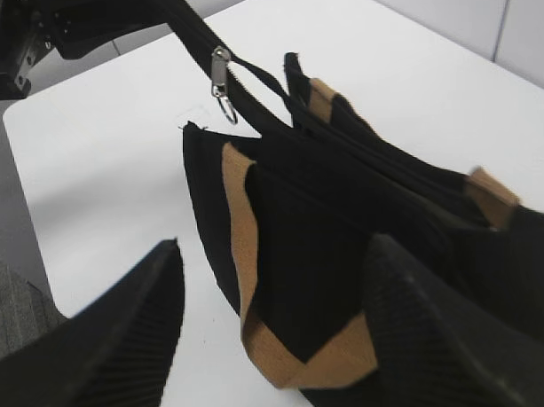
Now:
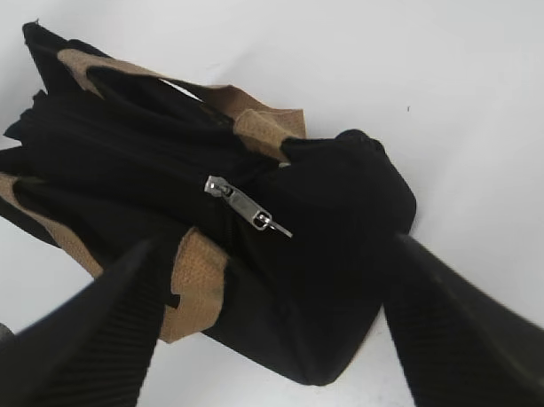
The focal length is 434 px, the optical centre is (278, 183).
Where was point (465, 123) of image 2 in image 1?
out of view
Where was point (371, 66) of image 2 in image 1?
[498, 172]
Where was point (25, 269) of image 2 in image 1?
[116, 272]
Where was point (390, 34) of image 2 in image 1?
[519, 151]
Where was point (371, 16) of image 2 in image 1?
[500, 133]
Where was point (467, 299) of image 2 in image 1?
on the gripper
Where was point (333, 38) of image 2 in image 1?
[461, 143]
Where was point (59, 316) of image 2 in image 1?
on the gripper
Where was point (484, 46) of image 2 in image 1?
out of view
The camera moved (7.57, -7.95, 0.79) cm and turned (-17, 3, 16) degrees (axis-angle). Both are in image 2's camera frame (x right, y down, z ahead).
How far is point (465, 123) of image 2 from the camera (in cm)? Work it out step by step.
Match in image 1: out of view, so can't triangulate
Estimated depth ≈ 35.2 cm
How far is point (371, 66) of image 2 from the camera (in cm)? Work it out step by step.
Match in image 1: (498, 172)
Lens distortion: small
Corrected for the turn = (498, 172) rotated by (17, -3, -16) degrees = (455, -20)
Parallax in y = -20 - 66 = -86 px
Pixels from centre = -20 - 183 = -203 px
Depth = (focal length × move down - pixels from centre × move ahead) / parallax = (434 × (-7.95) - (-203) × 0.79) / (-86) = (-3450.3 - (-160.37)) / (-86) = -3289.93 / (-86) = 38.3 cm
